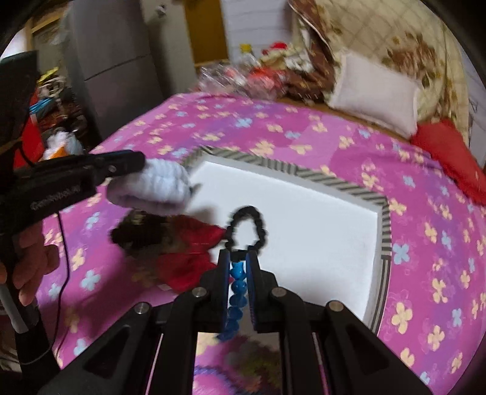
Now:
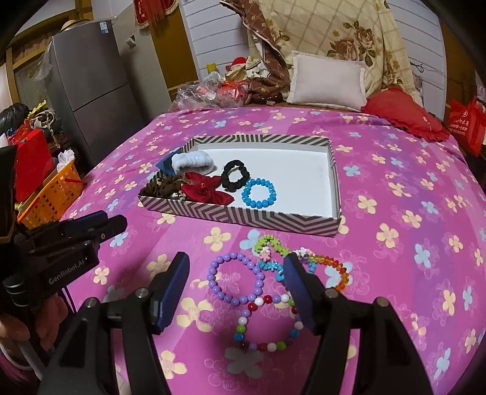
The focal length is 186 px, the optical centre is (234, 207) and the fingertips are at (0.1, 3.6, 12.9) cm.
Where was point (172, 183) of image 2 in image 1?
[153, 225]
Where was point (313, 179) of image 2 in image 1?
[351, 265]
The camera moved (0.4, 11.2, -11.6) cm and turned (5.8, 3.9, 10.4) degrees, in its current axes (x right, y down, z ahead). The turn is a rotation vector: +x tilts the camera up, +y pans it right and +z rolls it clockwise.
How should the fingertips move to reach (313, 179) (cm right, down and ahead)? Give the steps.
Match in image 1: (351, 265)
Lens distortion: too large to triangulate
Depth ≈ 30.3 cm
Right of the camera ≈ 13.8 cm
Down from the camera ≈ -5.0 cm
Offset = (right, down, depth) - fingertips = (13.8, -5.0, 30.3) - (0.1, 3.6, 12.9) = (13.7, -8.6, 17.4) cm
If I closed now, would that point be between the fingertips? no
